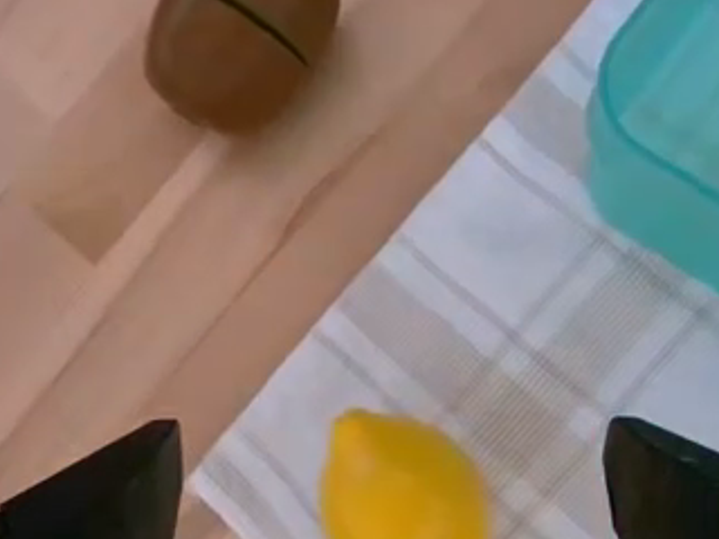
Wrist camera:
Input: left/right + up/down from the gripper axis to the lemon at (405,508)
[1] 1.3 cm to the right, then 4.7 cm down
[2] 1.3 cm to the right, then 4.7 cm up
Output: [1] 1.3 cm to the right, then 4.7 cm down
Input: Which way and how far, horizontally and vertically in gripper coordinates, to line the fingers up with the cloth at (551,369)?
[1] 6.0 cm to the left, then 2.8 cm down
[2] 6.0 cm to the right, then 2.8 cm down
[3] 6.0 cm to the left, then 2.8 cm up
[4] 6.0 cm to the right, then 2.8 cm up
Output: [2] 6.0 cm to the right, then 2.8 cm down
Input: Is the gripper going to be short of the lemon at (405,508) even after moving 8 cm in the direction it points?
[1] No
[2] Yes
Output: [1] No
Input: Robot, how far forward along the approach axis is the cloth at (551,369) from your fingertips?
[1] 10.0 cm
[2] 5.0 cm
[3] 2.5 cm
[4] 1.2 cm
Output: [1] 10.0 cm
